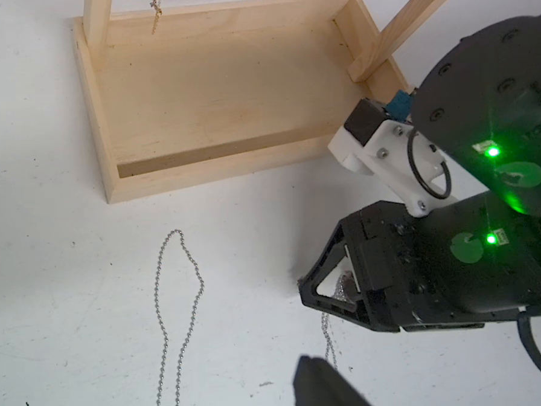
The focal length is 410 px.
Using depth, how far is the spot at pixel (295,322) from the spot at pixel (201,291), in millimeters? About 78 mm
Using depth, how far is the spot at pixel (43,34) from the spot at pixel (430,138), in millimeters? About 313 mm
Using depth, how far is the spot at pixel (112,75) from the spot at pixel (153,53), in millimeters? About 47 mm
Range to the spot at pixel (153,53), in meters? About 0.363 m
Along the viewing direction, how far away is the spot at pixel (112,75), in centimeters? About 33.8 cm
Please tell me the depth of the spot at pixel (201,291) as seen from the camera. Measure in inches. About 12.7 in
